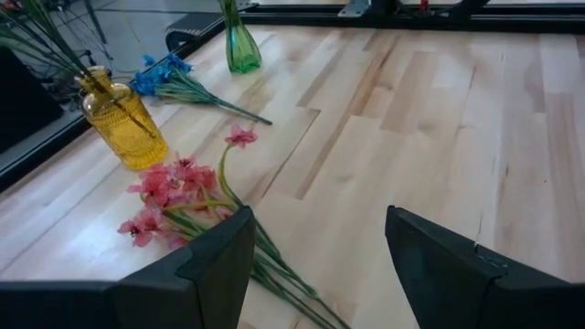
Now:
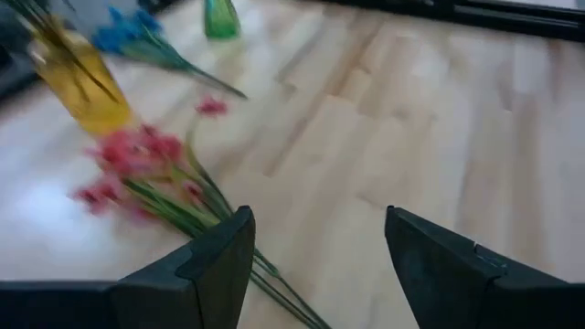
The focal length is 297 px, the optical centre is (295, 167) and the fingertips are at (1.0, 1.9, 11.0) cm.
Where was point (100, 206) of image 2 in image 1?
[143, 237]
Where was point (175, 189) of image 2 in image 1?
[210, 217]
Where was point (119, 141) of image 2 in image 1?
[158, 175]
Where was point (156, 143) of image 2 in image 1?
[192, 174]
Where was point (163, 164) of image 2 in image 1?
[198, 193]
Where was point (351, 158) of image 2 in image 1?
[379, 175]
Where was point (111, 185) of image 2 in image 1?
[153, 217]
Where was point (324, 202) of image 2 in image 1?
[356, 221]
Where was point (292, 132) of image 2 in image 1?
[319, 155]
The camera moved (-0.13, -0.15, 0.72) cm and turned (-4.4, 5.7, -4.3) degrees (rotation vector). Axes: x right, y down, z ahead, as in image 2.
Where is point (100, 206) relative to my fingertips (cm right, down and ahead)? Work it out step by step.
In image 1: (143, 237)
Lens distortion: small
Corrected for the turn = (143, 237) rotated by (4.4, -5.7, 4.3) degrees = (102, 204)
Disparity in x = 102 - 100 = 2 px, too small to triangulate
Estimated depth ≈ 26.7 cm
Right of the camera ≈ -17.7 cm
Down from the camera ≈ 3.6 cm
From the fingertips = (right, down, depth) - fingertips = (-17.7, 3.6, 26.7) - (1.0, 1.9, 11.0) = (-18.7, 1.7, 15.7) cm
Is that point where the fingertips would close? no
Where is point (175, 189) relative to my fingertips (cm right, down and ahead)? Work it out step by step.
In image 1: (210, 217)
Lens distortion: small
Corrected for the turn = (210, 217) rotated by (4.4, -5.7, 4.3) degrees = (175, 187)
Disparity in y = 187 - 189 = -2 px, too small to triangulate
Estimated depth ≈ 28.2 cm
Right of the camera = (x - centre x) × depth / focal length = (175 - 295) × 28.2 / 297 = -11.4 cm
Down from the camera = (y - centre y) × depth / focal length = (189 - 167) × 28.2 / 297 = 2.1 cm
From the fingertips = (right, down, depth) - fingertips = (-11.4, 2.1, 28.2) - (1.0, 1.9, 11.0) = (-12.4, 0.2, 17.2) cm
Is that point where the fingertips would close? no
